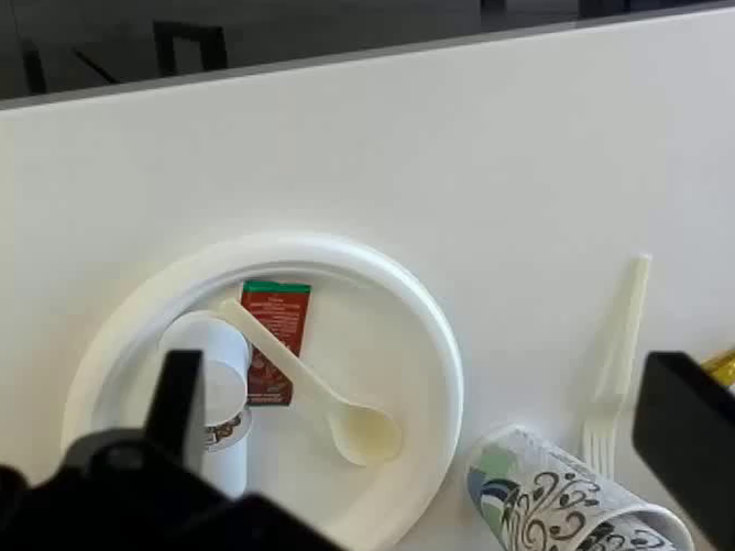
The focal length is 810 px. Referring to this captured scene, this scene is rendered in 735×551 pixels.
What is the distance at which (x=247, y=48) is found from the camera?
128.0cm

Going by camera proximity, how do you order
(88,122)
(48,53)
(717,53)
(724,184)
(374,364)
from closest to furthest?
(88,122)
(374,364)
(717,53)
(724,184)
(48,53)

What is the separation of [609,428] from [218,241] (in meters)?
0.300

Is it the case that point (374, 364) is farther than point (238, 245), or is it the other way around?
point (374, 364)

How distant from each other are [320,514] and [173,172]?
223 mm

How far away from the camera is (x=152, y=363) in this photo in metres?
0.416

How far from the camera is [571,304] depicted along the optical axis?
1.689 ft

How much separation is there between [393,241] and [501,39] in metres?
0.121

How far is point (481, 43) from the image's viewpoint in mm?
442

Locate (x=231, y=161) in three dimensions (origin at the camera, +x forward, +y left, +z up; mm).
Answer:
(403, 69, 58)

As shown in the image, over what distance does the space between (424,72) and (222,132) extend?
0.112 metres

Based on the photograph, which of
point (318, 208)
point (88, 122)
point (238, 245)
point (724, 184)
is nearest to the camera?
point (88, 122)

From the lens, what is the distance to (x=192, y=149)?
1.291 feet

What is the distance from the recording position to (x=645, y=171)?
504 millimetres

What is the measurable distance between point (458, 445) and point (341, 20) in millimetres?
974

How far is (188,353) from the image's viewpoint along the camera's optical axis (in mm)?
148

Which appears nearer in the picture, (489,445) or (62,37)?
(489,445)

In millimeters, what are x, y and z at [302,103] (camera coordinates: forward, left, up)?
(409, 34, 87)

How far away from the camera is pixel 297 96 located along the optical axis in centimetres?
40.7

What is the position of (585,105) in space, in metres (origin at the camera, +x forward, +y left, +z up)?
(0.474, -0.120, 0.096)

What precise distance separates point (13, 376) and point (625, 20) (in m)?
0.386

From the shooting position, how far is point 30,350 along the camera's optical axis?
0.390 meters

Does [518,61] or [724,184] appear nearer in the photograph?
[518,61]
